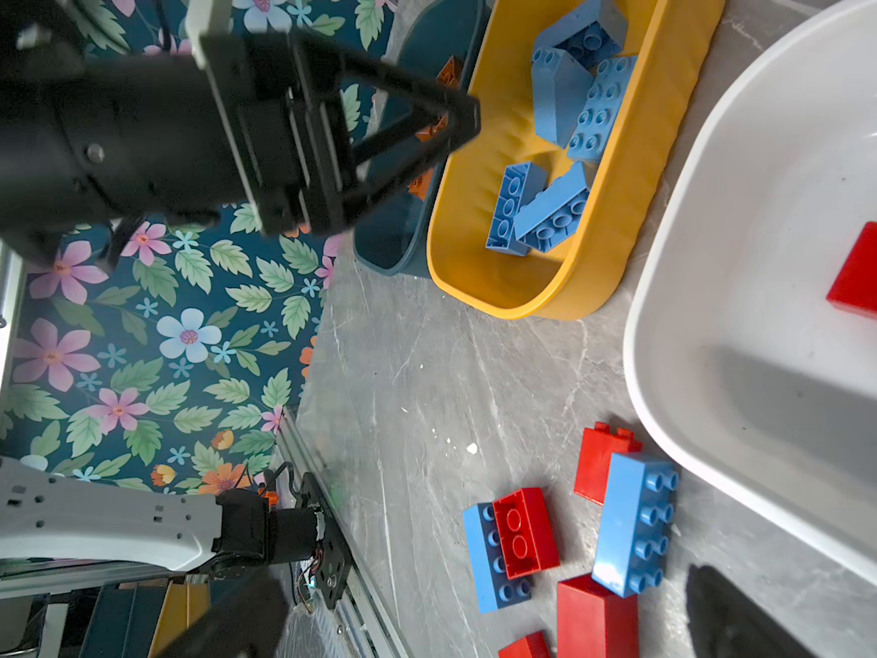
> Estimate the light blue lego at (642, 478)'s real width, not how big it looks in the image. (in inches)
Around 1.4 inches across.
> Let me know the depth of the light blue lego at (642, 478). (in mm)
Somewhere near 207 millimetres.
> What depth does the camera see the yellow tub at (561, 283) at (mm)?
It's roughly 219 millimetres from the lens.
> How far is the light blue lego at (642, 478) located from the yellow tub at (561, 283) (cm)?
~10.2 centimetres
